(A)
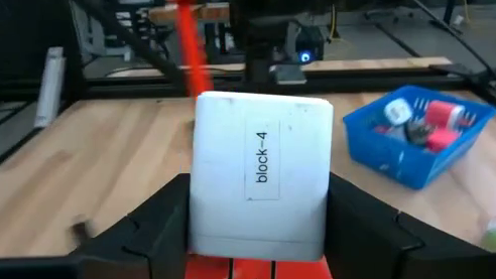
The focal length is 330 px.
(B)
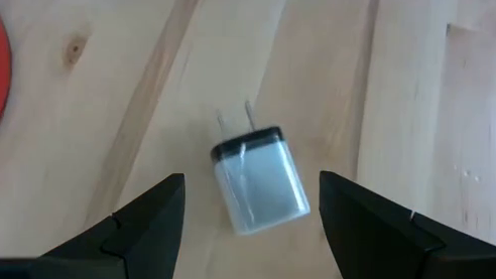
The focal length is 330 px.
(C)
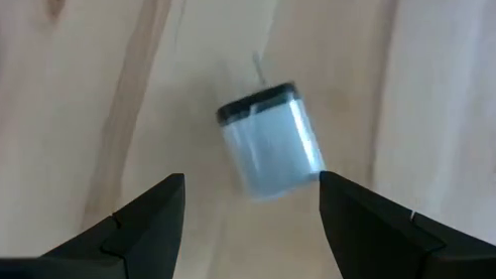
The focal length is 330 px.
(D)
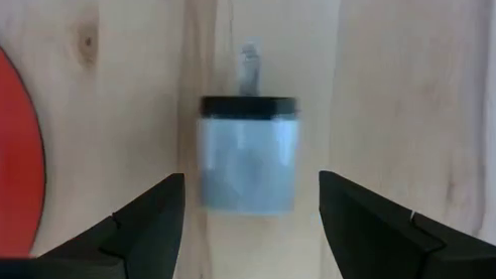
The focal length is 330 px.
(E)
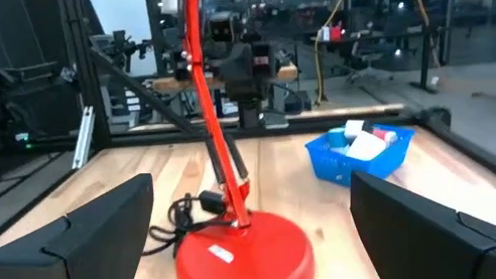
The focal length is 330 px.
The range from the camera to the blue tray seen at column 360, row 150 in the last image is 49 centimeters.
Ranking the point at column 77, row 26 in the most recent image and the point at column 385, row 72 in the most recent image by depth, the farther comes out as the point at column 385, row 72 in the most recent image.
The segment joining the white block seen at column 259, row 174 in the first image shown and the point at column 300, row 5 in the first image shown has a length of 28 centimeters.
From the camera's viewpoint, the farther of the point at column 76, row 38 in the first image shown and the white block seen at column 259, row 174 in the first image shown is the point at column 76, row 38 in the first image shown.
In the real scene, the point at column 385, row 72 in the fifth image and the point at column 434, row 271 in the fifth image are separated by 488 centimeters, point to point.
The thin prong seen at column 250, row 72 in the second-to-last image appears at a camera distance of 12 centimeters.
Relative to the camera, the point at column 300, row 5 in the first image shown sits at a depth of 32 centimeters.
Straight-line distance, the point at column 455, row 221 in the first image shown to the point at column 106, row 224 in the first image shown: 35 centimeters.
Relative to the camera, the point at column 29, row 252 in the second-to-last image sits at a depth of 13 centimeters.
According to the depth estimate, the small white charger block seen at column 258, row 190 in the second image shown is 12 centimeters from the camera.
